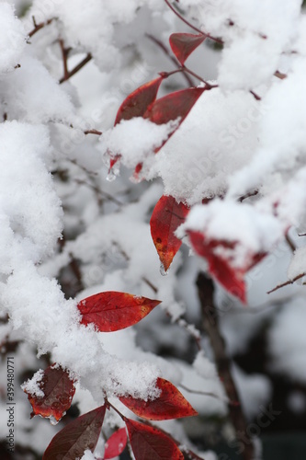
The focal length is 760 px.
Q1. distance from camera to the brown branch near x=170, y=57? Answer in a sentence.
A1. The brown branch near x=170, y=57 appears at a camera distance of 44.7 cm.

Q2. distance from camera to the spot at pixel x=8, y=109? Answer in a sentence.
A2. The spot at pixel x=8, y=109 appears at a camera distance of 33.6 cm.

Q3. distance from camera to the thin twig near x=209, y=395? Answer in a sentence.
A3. The thin twig near x=209, y=395 appears at a camera distance of 43.5 cm.

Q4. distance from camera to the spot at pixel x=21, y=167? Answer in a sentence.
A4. The spot at pixel x=21, y=167 appears at a camera distance of 31.0 cm.

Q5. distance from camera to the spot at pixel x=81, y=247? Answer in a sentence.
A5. The spot at pixel x=81, y=247 appears at a camera distance of 49.2 cm.

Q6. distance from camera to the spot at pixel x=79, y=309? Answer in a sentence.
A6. The spot at pixel x=79, y=309 appears at a camera distance of 29.4 cm.

